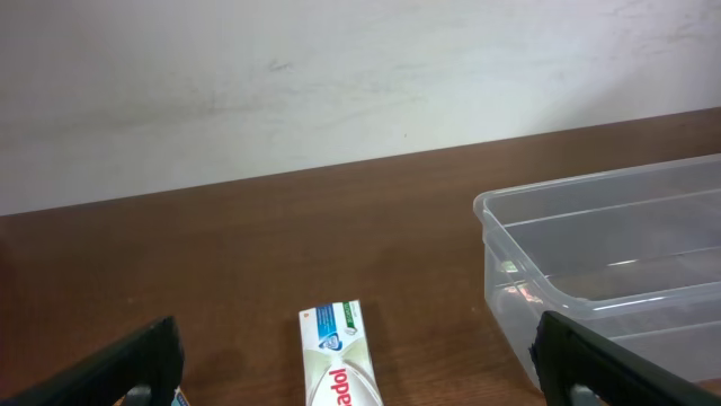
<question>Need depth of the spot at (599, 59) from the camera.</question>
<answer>It's about 591 millimetres away.</answer>
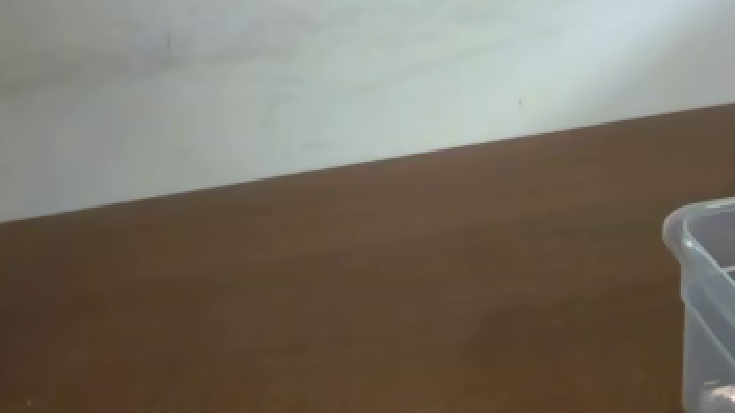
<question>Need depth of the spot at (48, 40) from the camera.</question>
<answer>It's about 559 millimetres away.</answer>
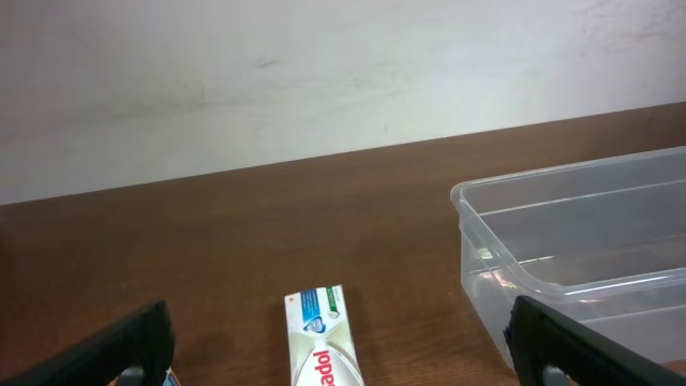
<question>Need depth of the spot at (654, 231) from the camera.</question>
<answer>It's about 338 millimetres away.</answer>
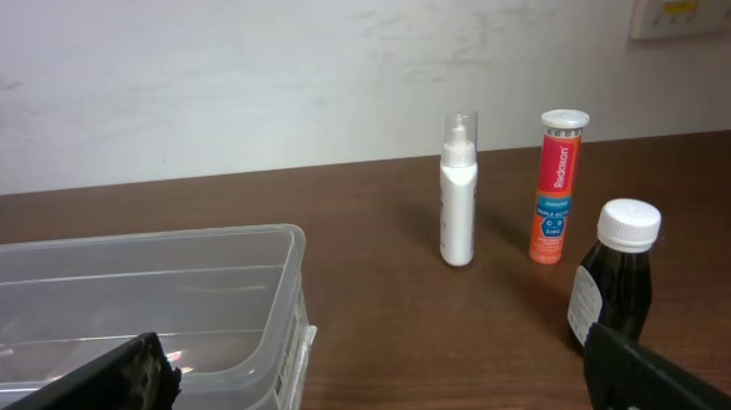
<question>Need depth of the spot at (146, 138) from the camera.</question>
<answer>It's about 610 millimetres away.</answer>
